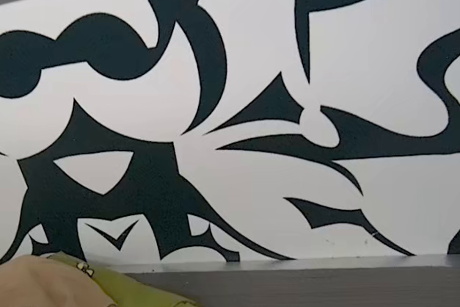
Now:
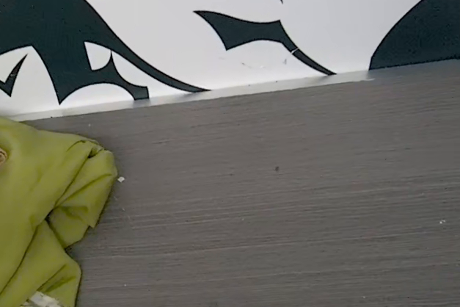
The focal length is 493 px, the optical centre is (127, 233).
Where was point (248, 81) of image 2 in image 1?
[331, 254]
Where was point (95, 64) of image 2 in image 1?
[195, 232]
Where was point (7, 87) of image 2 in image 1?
[118, 243]
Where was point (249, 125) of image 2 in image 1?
[331, 297]
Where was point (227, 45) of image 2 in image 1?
[313, 225]
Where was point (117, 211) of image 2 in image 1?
out of view
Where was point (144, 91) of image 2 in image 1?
[235, 255]
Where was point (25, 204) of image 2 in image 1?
out of view
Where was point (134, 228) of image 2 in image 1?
out of view
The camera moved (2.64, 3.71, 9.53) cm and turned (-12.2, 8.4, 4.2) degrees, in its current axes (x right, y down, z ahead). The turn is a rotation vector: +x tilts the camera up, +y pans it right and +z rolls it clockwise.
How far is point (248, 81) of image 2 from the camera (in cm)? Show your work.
Same point in image 1: (331, 254)
Lens distortion: small, but non-square pixels can throw off triangulation
Depth by eye ≈ 59.7 cm
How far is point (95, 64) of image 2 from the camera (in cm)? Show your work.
Same point in image 1: (195, 232)
Lens distortion: small, but non-square pixels can throw off triangulation
Depth by eye ≈ 59.9 cm
